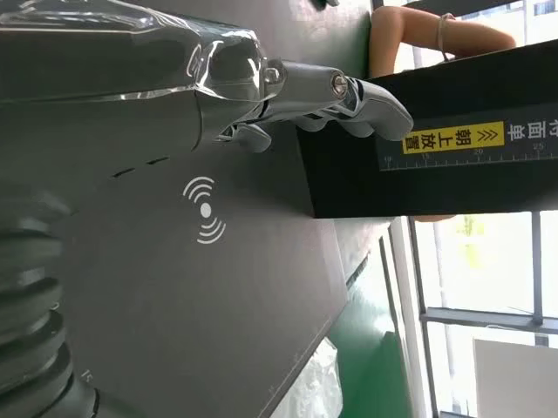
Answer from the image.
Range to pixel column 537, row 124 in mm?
around 240 millimetres

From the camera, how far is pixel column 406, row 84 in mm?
around 286 millimetres

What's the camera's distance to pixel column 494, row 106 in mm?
around 253 millimetres

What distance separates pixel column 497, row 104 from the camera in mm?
around 252 millimetres

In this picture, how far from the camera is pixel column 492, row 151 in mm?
around 263 millimetres

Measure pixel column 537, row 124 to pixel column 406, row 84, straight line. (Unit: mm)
around 96 millimetres

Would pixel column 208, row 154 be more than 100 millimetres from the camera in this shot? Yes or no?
yes

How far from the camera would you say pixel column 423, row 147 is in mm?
around 292 millimetres

